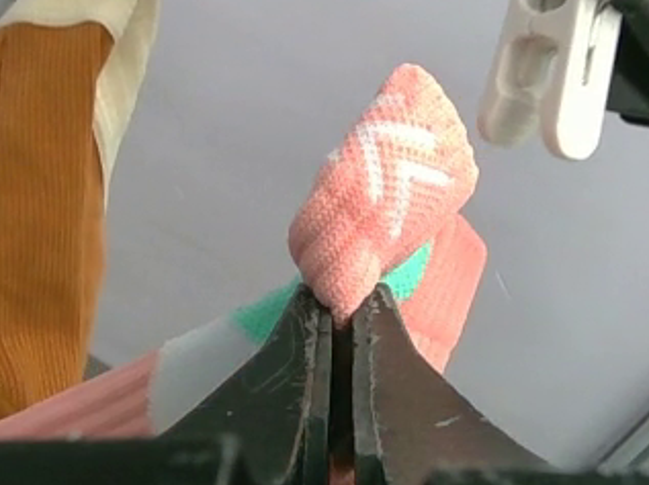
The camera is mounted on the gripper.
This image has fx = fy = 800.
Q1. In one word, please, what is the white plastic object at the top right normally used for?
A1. Clipping

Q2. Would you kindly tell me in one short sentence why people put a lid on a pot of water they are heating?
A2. A lid keeps the heat in so the water boils sooner.

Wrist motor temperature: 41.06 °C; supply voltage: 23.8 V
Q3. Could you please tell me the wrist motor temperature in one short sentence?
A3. The wrist motor temperature is 41.06 °C.

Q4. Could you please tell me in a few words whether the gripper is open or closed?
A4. Closed, gripping pink fabric

Q5. Checking: how far is the white clip @ (553, 15) from my camera right now? No need to be exact.
A5. 16 cm.

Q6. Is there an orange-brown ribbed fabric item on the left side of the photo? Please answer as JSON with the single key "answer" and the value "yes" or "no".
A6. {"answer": "yes"}

Q7. What's the range from the camera to the pink sock @ (383, 185)? No need to be exact.
A7. 13 cm.

